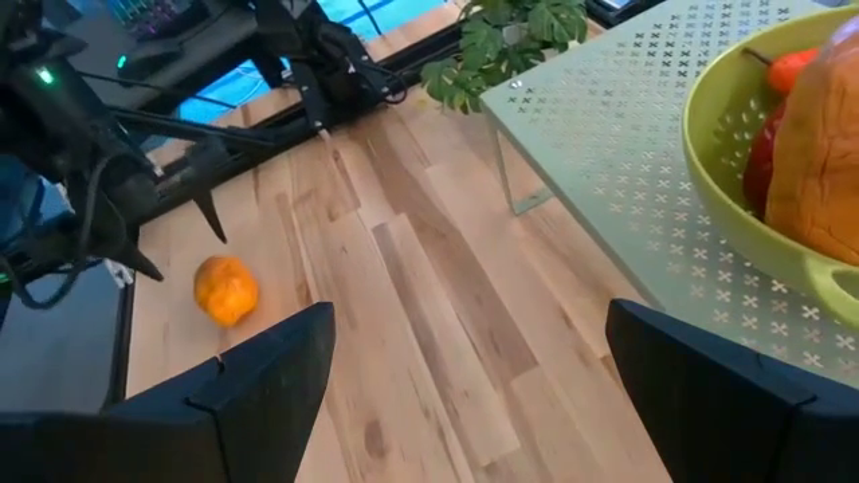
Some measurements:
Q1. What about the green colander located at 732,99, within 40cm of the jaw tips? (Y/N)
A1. Y

